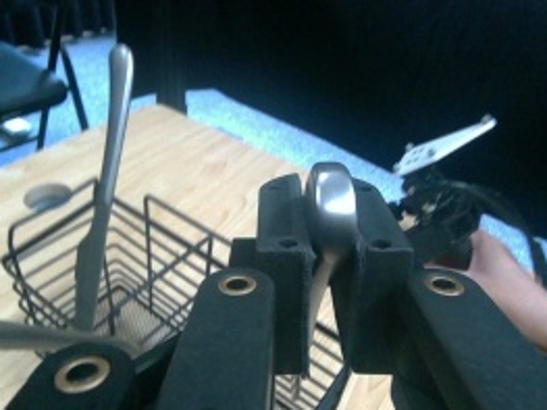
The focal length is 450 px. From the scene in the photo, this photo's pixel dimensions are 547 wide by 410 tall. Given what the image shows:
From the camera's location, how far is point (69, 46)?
229.2cm

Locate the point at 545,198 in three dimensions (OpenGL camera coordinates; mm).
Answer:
(756, 17, -1247)

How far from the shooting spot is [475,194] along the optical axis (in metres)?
0.413

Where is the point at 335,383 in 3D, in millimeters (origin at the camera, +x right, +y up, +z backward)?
(30, -86, -218)

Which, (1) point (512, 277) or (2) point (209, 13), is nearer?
(1) point (512, 277)

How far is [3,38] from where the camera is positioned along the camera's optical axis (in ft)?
6.586

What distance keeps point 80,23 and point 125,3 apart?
1.230m

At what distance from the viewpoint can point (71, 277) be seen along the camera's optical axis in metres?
0.413

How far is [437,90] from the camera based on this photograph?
4.122 ft

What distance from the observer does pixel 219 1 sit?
1.500 metres

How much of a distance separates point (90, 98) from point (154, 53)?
0.600 meters

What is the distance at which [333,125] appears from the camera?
4.911 feet

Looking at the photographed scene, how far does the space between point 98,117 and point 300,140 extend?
31.91 inches

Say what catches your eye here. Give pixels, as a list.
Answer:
- held utensil (329,198)

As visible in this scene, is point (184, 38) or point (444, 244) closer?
point (444, 244)

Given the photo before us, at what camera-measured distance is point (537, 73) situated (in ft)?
3.651

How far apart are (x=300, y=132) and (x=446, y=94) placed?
1.979 ft

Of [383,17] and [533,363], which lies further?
[383,17]
